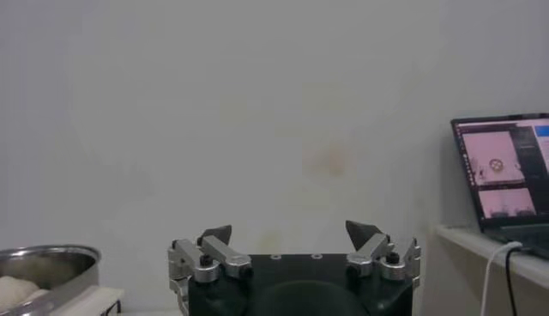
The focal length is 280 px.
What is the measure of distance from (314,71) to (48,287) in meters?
0.626

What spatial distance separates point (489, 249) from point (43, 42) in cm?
99.4

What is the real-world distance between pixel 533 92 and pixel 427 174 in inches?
12.35

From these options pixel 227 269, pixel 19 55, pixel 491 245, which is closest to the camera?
pixel 227 269

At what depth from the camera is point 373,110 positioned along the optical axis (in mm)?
644

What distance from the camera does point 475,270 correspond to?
0.651m

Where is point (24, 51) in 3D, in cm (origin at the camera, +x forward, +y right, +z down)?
(62.6, -56.4, -25.1)

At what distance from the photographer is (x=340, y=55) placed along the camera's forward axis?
2.090 ft

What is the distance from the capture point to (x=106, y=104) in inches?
24.89

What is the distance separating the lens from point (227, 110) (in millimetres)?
636

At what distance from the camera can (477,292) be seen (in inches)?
25.75

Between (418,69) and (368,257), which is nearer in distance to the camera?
(368,257)

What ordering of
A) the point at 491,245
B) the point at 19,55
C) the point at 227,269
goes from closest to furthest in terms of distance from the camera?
the point at 227,269
the point at 491,245
the point at 19,55

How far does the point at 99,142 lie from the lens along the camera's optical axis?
63.5cm

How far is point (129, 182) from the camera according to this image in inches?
25.19

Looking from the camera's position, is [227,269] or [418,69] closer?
[227,269]

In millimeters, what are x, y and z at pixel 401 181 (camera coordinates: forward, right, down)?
(650, 287, 42)

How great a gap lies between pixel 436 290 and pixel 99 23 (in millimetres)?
980

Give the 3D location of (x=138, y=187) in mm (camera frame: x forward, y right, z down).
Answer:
(640, -314, 55)

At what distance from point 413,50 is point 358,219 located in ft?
1.333

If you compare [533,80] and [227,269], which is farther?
[533,80]

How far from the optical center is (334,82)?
0.639m

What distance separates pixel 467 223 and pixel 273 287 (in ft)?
2.257
